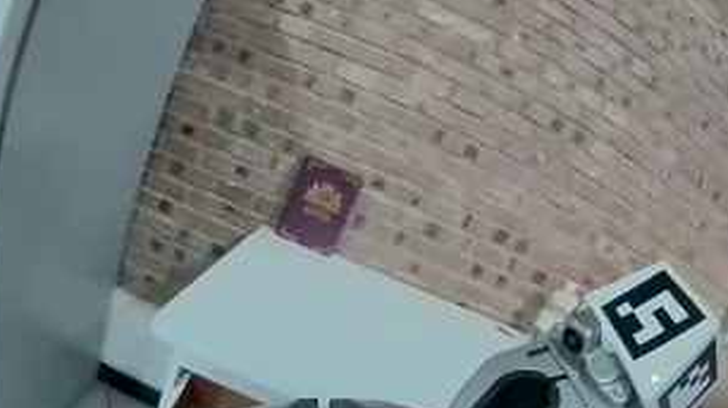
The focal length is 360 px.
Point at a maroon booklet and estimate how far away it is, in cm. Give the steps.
Location: (321, 199)
Endpoints: (289, 193), (348, 218)
Span in pixels = √((348 − 289)² + (218 − 193)²) = 64 px
Real span ≈ 16.2 cm
Depth = focal length × real span / span in pixels = 360 × 16.2 / 64 = 91.1 cm
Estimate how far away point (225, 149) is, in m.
0.94
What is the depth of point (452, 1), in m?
0.81
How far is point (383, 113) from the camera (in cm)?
88.9
